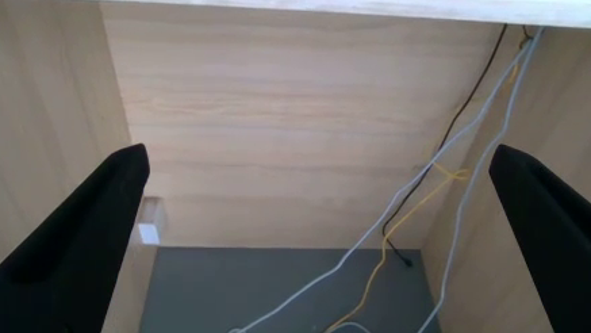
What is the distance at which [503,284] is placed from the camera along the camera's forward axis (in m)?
0.868

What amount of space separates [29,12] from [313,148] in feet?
1.937

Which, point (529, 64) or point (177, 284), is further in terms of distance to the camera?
point (177, 284)

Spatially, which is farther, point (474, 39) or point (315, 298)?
point (315, 298)

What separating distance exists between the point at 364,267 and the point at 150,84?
2.336ft

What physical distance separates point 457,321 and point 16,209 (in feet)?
3.013

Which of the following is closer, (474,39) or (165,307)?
(474,39)

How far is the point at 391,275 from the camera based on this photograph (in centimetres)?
119.0

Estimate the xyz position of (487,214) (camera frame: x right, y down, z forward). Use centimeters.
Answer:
(39.4, 10.0, 92.8)

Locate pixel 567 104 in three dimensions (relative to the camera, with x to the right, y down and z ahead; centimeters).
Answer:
(42.5, -9.5, 71.4)

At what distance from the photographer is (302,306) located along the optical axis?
1123 millimetres

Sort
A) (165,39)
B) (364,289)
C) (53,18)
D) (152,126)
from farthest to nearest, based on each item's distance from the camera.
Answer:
1. (364,289)
2. (152,126)
3. (165,39)
4. (53,18)

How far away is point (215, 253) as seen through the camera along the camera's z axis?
120.1 centimetres

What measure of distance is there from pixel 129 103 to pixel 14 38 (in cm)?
37.8

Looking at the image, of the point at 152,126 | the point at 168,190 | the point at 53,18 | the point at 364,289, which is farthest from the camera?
the point at 364,289

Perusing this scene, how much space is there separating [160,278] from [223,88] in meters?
0.559

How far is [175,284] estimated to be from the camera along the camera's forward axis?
114.0cm

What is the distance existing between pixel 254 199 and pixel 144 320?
1.288 ft

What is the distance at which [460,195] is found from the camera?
1032 mm

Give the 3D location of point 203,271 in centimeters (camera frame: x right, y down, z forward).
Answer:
(-23.3, 27.3, 116.7)

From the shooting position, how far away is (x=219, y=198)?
107.2cm

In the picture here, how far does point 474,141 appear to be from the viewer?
0.978 meters

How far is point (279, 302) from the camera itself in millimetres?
1126
